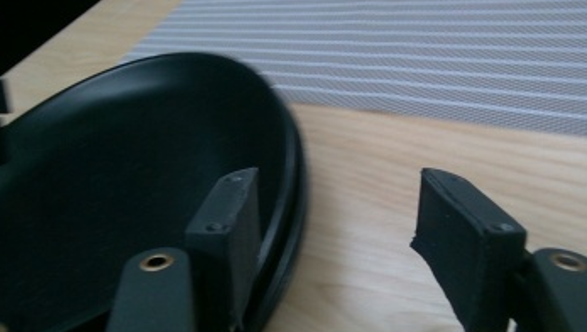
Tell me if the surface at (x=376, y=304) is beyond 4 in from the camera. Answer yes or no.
yes
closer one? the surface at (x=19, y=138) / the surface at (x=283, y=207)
the surface at (x=283, y=207)
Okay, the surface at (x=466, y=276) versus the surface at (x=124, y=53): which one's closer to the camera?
the surface at (x=466, y=276)
